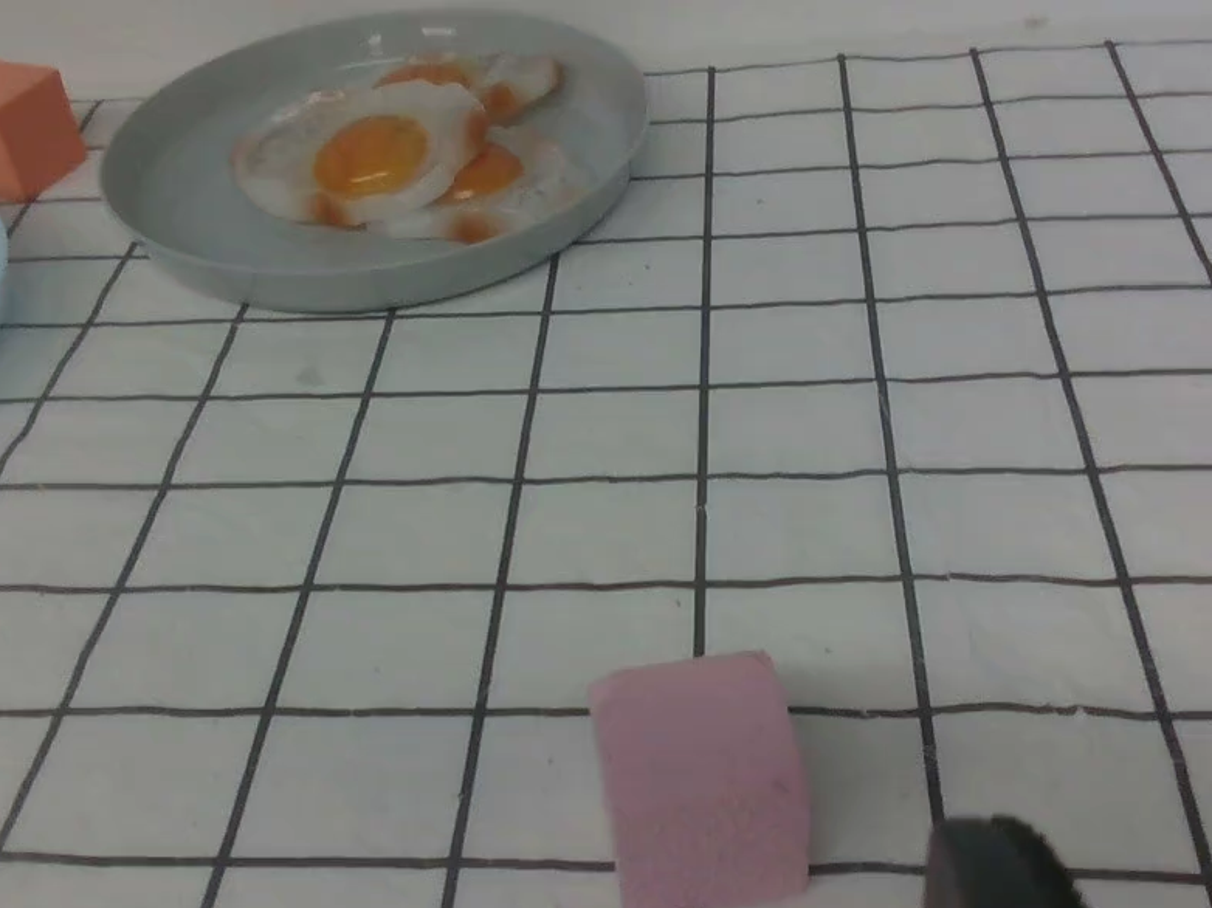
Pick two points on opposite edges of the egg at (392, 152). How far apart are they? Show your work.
Actual span ≈ 8.8 cm
Edges: (234, 174), (484, 140)
Span in the image = sqrt((484 - 234)^2 + (174 - 140)^2) = 252 px
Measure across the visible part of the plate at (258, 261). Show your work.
Actual span ≈ 18.6 cm
Edges: (107, 203), (646, 120)
Span in the image = sqrt((646 - 107)^2 + (203 - 120)^2) = 545 px
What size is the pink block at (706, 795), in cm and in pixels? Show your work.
Actual span ≈ 4.7 cm
Edges: (685, 662), (724, 907)
Span in the image = sqrt((724 - 685)^2 + (907 - 662)^2) = 248 px
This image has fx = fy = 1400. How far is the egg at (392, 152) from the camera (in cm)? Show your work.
Depth = focal length * actual span / span in the image = 1400 * 8.8 / 252 = 48.9 cm
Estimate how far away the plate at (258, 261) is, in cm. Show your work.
Depth = focal length * actual span / span in the image = 1400 * 18.6 / 545 = 47.8 cm
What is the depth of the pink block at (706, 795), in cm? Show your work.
Depth = focal length * actual span / span in the image = 1400 * 4.7 / 248 = 26.5 cm
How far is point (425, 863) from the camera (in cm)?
28.3
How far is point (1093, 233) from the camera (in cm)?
43.4
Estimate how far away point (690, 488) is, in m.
0.363
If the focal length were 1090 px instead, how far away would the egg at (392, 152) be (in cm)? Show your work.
Depth = focal length * actual span / span in the image = 1090 * 8.8 / 252 = 38.1 cm
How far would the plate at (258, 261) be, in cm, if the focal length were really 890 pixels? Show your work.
Depth = focal length * actual span / span in the image = 890 * 18.6 / 545 = 30.4 cm
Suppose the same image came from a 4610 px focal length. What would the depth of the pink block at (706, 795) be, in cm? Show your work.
Depth = focal length * actual span / span in the image = 4610 * 4.7 / 248 = 87.4 cm
